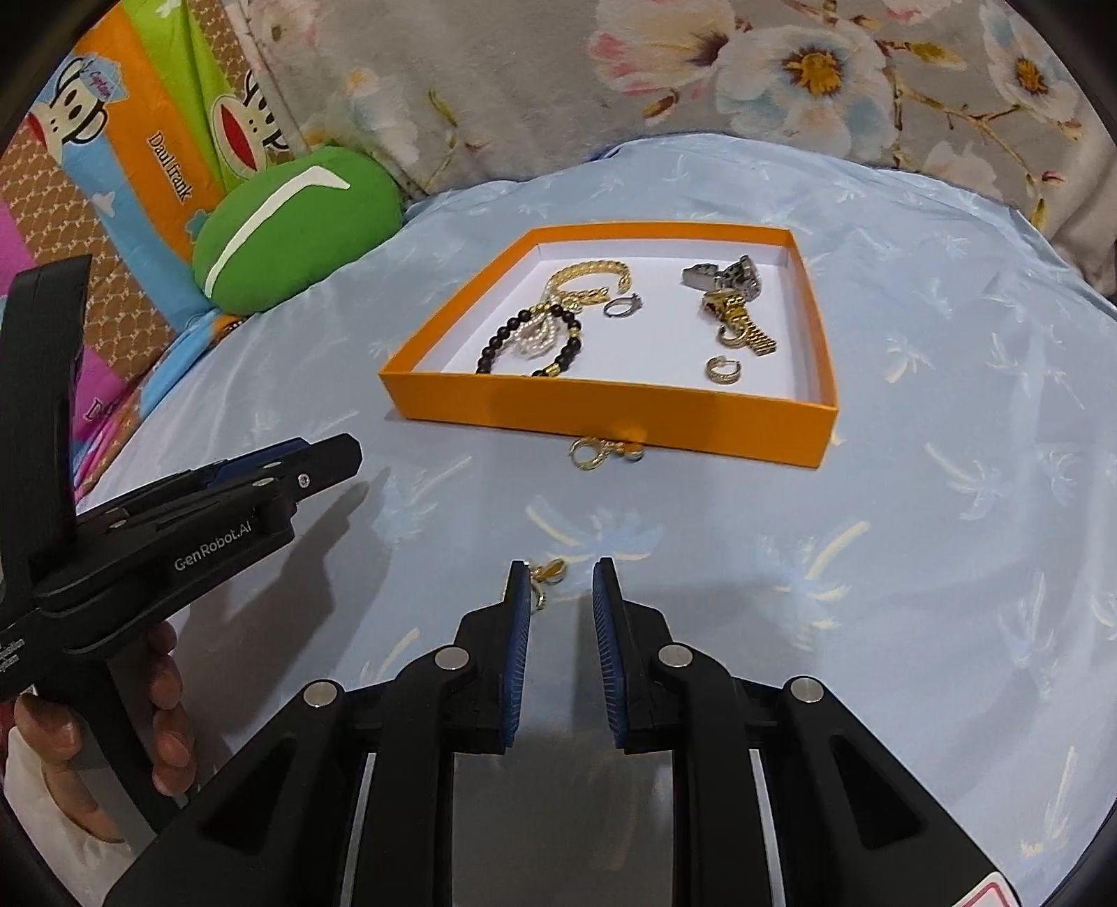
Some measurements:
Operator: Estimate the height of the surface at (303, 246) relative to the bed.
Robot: 2.2 inches
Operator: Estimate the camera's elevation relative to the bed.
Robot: 5.1 inches
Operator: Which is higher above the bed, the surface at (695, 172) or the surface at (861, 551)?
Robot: The surface at (695, 172)
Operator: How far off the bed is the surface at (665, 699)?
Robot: 1.9 inches
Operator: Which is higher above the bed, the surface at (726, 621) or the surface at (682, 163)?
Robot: The surface at (682, 163)
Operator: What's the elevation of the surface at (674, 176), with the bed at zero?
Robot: 1.4 inches
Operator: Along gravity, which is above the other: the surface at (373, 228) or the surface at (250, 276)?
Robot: The surface at (250, 276)
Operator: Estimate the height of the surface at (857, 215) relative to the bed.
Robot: 1.0 inches
